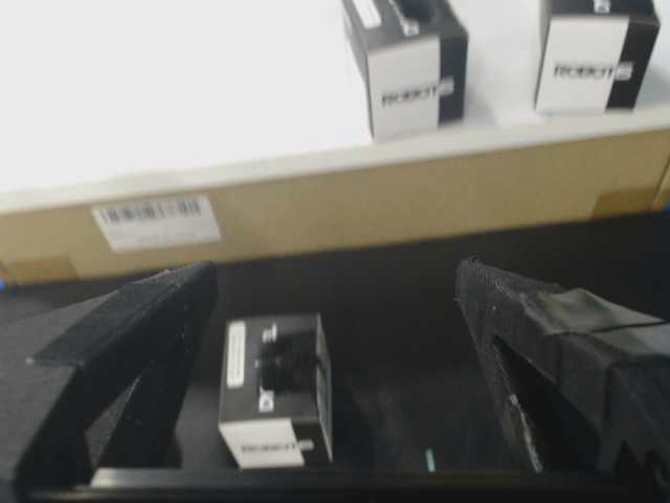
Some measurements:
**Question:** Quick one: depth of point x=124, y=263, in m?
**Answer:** Approx. 0.444 m

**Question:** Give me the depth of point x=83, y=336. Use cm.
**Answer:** Approx. 9.7 cm

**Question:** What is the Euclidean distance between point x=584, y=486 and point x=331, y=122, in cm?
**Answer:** Approx. 30.2 cm

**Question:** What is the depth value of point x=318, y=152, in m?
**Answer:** Approx. 0.350 m

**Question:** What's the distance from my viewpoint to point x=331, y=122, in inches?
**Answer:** Approx. 14.2 in

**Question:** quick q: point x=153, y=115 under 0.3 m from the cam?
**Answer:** No

